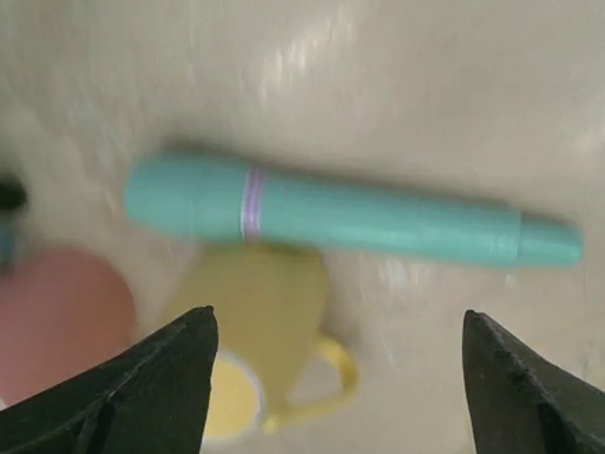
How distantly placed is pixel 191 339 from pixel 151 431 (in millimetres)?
25

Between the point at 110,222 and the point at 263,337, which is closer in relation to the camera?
the point at 263,337

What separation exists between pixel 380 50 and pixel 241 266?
12.9cm

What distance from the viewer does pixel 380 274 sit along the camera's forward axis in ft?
1.125

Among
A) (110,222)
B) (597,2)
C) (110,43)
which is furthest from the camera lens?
(110,222)

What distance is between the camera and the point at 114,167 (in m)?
0.348

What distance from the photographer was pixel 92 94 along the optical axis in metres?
0.332

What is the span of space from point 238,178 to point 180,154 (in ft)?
0.180

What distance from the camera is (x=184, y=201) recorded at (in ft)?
0.976

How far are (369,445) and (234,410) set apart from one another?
16.6cm

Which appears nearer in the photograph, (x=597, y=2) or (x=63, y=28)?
(x=597, y=2)

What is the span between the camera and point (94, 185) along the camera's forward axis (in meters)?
0.356

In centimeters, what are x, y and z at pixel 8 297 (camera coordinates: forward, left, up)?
(32.9, 15.3, -3.7)

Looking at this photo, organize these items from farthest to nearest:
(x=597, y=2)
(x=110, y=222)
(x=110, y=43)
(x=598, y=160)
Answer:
(x=110, y=222) → (x=110, y=43) → (x=598, y=160) → (x=597, y=2)

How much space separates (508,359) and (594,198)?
0.234 m

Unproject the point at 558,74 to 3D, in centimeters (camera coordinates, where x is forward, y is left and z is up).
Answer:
(27.8, -12.7, 7.5)

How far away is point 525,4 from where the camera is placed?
26.9 cm

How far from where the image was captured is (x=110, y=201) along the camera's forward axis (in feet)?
1.174

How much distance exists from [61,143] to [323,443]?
252 mm

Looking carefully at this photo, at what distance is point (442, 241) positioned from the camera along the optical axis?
0.959ft

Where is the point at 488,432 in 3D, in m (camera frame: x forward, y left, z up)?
(0.111, -0.036, -0.040)

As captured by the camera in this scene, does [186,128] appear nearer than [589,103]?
No

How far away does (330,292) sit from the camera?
0.354 metres
